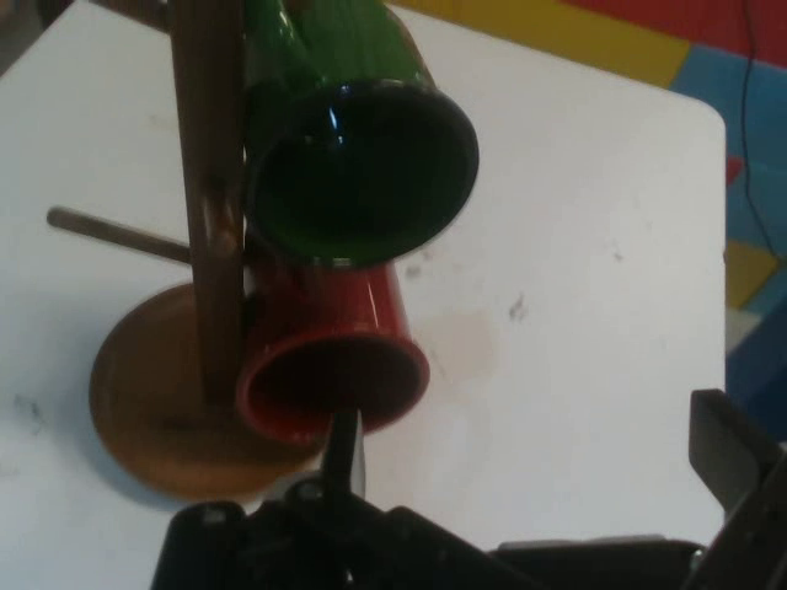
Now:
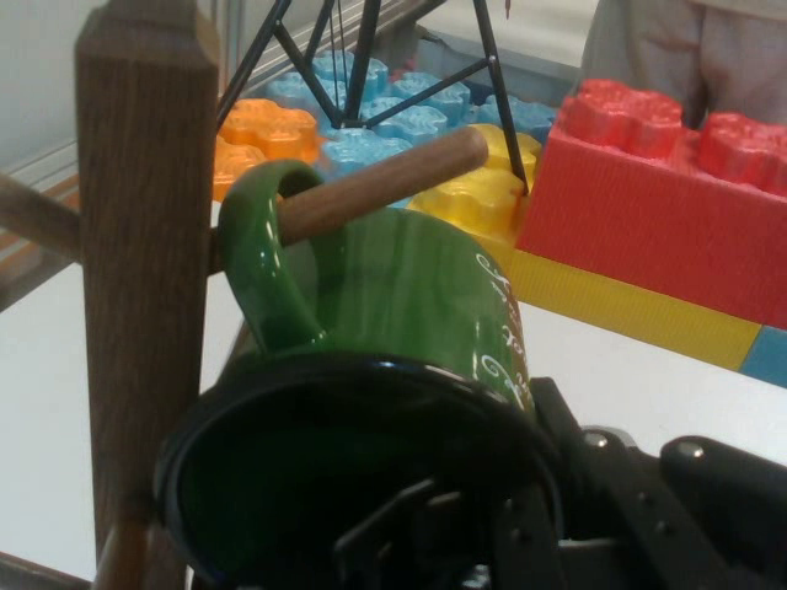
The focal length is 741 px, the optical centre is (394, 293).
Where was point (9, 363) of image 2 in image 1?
[38, 106]
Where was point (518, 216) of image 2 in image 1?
out of view
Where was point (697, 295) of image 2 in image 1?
[637, 18]
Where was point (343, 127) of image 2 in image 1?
out of view
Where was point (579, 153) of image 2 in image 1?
out of view
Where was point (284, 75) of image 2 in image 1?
out of view
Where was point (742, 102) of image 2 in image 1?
out of view
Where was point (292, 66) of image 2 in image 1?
out of view
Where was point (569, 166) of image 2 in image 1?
out of view
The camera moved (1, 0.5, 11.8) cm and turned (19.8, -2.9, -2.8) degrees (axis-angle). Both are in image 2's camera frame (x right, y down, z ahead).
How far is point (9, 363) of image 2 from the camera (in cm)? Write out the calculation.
In image 1: (38, 106)
Lens distortion: small
Without the rotation = (38, 106) rotated by (-19.8, 2.9, 2.8) degrees = (96, 352)
Disparity in x = 96 - 9 = 87 px
Pixels from centre = 96 - 394 = -298 px
Depth = (focal length * move right - pixels from centre * move ahead) / disparity = (741 * 1 - (-298) * 11.8) / 87 = (741 - (-3516.4)) / 87 = 4257.4 / 87 = 48.9 cm
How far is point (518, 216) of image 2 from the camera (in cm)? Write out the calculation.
In image 1: out of view, so can't triangulate
Estimated depth ≈ 96.8 cm
